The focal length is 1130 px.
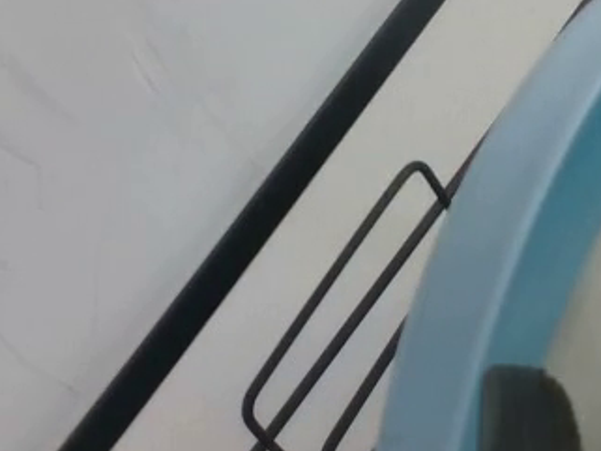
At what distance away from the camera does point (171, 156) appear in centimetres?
44.3

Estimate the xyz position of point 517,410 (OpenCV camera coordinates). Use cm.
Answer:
(2.0, 1.7, 10.4)

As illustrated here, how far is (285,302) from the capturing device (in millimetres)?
427

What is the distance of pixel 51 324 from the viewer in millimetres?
425

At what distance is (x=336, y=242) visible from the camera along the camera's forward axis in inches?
17.01

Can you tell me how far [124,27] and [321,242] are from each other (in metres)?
0.109

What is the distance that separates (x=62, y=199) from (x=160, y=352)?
0.154 metres

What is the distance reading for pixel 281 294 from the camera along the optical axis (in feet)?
1.413

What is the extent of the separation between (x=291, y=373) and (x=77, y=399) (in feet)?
0.295

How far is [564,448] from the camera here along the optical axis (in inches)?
3.80

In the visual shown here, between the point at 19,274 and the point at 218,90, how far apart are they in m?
0.106

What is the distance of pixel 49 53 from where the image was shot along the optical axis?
1.318 ft

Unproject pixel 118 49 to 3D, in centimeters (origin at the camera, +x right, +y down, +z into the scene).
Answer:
(-6.7, -6.5, 42.0)

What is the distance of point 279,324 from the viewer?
1.384ft

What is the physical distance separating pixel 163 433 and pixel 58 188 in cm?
9.7

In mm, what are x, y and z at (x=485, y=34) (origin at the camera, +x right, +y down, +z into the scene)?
(75, -78, 459)

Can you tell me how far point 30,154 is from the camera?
40.5cm

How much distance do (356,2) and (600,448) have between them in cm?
36.9
